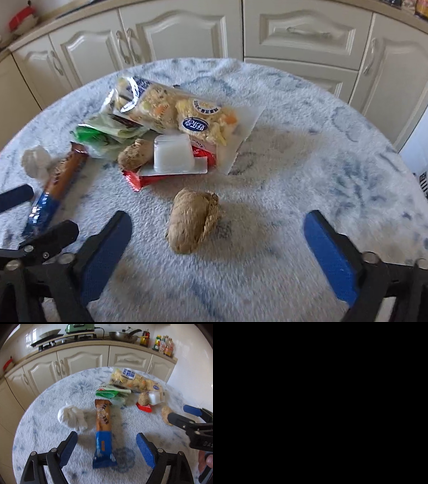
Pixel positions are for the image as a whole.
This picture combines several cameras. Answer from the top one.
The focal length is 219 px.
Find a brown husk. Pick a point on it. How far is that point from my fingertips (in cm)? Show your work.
Where the fingertips would meet: pixel (217, 210), depth ~ 12.9 cm
Brown husk: pixel (192, 224), depth ~ 12.2 cm
Ahead = object depth - fingertip depth = 12.2 - 12.9 = -0.7 cm
Right of the fingertips ~ -1.5 cm
Down from the fingertips ~ 0.7 cm
Straight-line distance = sqrt(ahead**2 + right**2 + down**2) = sqrt((-0.7)**2 + (-1.5)**2 + 0.7**2) = 1.8 cm
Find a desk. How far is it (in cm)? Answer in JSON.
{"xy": [292, 272], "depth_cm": 11.5}
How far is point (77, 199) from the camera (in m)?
0.163
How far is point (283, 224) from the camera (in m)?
0.138
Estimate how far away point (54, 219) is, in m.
0.150
